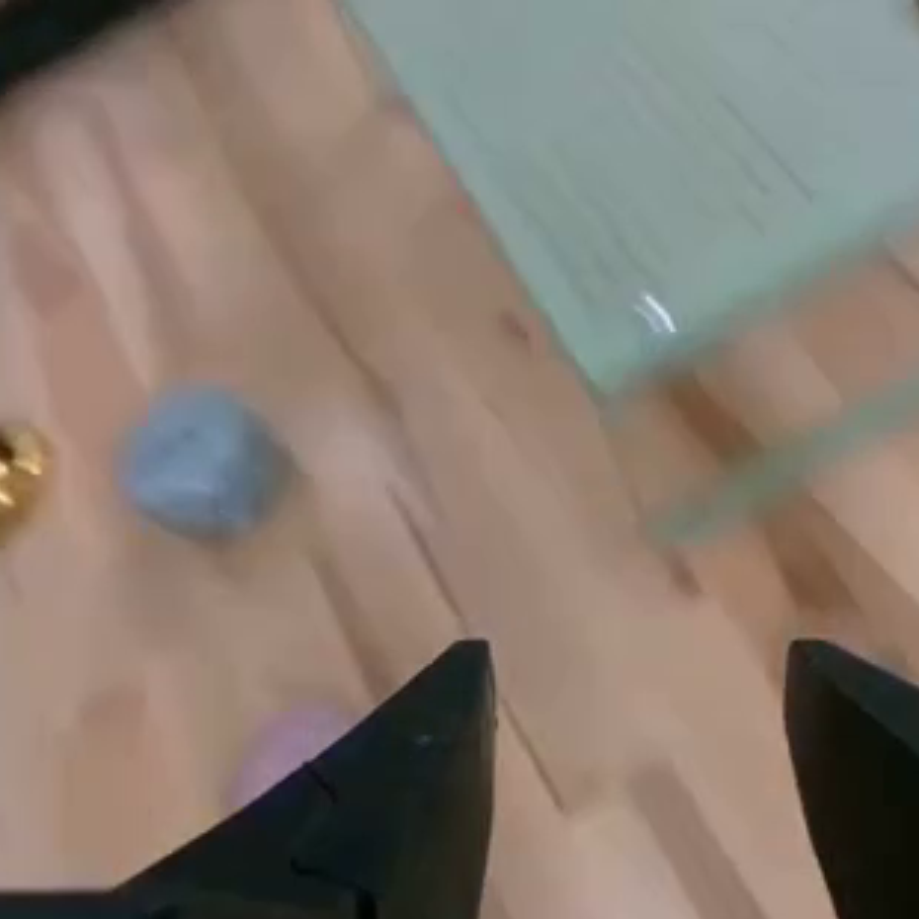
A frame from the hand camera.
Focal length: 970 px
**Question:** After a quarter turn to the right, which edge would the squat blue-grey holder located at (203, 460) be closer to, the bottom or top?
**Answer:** top

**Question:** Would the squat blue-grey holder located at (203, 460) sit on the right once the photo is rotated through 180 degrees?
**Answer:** yes

